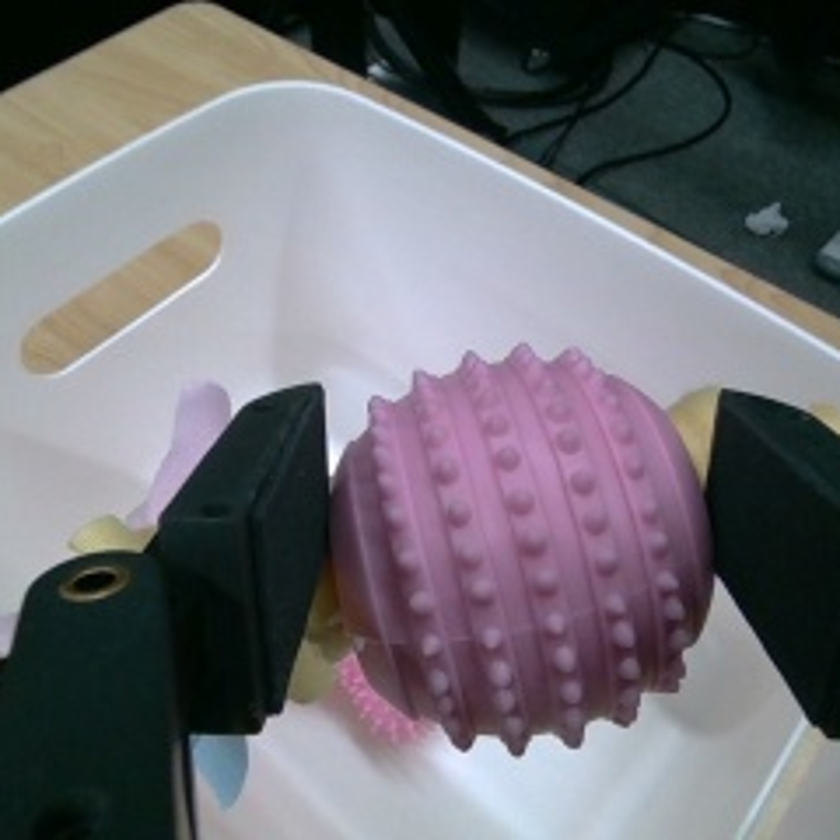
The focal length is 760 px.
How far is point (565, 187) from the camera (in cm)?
46.1
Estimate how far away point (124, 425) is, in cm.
29.9
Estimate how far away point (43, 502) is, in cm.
26.2
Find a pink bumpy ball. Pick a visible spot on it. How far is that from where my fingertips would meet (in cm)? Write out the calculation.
Where the fingertips would meet: pixel (517, 464), depth: about 11.2 cm
Pink bumpy ball: pixel (523, 533), depth: about 9.0 cm
Forward = object depth - fingertip depth = 9.0 - 11.2 = -2.2 cm
Right of the fingertips: about -0.1 cm
Down from the fingertips: about 0.7 cm
Straight-line distance = sqrt(forward^2 + right^2 + down^2) = sqrt((-2.2)^2 + (-0.1)^2 + 0.7^2) = 2.3 cm
